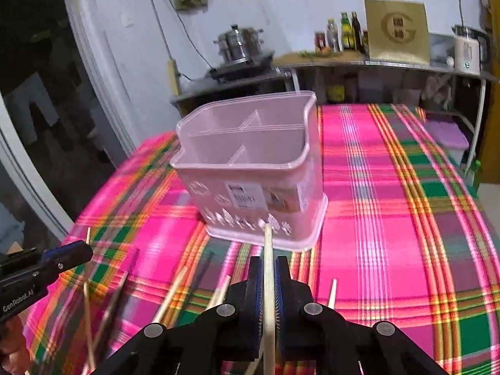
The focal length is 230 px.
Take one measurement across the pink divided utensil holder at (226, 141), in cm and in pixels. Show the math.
Real span ≈ 17.3 cm
Edges: (239, 98), (256, 244)
Span in the image = √((256 - 239)² + (244 - 98)²) = 147 px
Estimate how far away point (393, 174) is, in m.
0.303
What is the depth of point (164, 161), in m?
0.512
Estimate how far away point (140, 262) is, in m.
0.291
